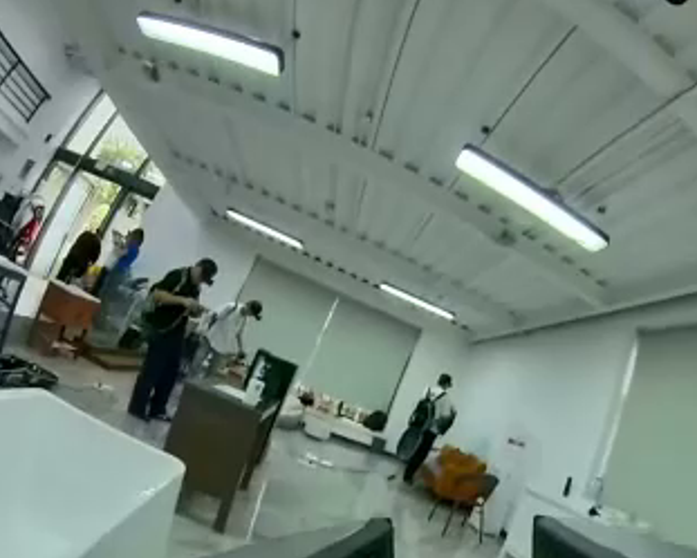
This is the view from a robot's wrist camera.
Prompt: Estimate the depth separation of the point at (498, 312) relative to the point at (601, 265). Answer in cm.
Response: 190 centimetres

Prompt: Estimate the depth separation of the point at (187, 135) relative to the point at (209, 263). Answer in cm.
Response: 88 centimetres

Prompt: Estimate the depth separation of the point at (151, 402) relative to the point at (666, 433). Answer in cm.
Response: 152 centimetres

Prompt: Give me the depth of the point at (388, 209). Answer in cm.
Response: 373 centimetres

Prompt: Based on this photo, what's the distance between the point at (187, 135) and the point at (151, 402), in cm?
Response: 304 centimetres

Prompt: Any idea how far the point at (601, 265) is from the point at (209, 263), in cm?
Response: 367 centimetres

